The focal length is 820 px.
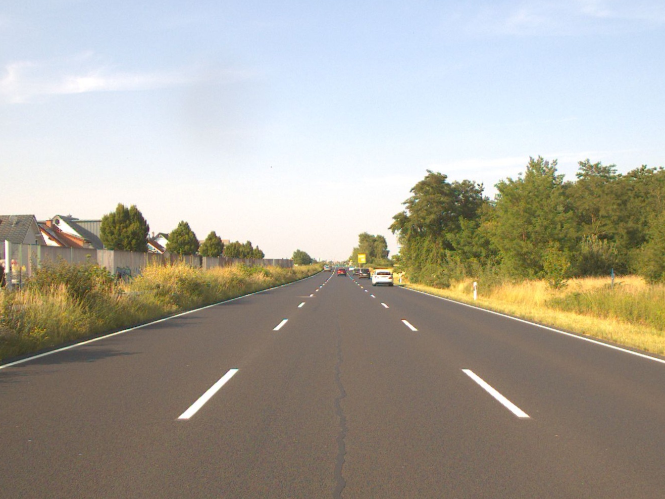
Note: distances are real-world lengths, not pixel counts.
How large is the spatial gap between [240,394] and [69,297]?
36.3ft

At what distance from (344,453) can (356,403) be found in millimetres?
2353

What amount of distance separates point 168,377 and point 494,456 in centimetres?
611

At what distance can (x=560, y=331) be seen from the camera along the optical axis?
20307mm

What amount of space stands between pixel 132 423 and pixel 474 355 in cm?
791

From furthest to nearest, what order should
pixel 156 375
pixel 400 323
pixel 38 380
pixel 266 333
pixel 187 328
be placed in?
pixel 400 323
pixel 187 328
pixel 266 333
pixel 156 375
pixel 38 380

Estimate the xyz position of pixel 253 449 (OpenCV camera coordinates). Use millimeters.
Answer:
(-669, 1610, 6878)

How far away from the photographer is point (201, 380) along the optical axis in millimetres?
11122

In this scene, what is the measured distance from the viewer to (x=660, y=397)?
986cm

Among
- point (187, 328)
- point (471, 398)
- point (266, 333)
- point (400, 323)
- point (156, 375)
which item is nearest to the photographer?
point (471, 398)

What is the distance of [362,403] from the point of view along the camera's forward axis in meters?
9.16

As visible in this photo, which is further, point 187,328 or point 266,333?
point 187,328

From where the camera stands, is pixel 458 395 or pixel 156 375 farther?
pixel 156 375

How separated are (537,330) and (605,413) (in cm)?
1195

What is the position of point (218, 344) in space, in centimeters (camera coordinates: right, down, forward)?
(-229, 181, 1640)

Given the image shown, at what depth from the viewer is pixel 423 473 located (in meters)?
6.05

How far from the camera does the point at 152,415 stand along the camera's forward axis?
850cm

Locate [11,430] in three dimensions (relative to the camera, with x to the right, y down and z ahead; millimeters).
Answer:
(-3044, 1638, 7785)

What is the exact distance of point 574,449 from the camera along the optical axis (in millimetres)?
6874

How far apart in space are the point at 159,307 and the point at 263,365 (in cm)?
1281

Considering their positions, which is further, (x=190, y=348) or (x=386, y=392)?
(x=190, y=348)

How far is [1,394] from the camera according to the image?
390 inches

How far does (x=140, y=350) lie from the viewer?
1490 cm
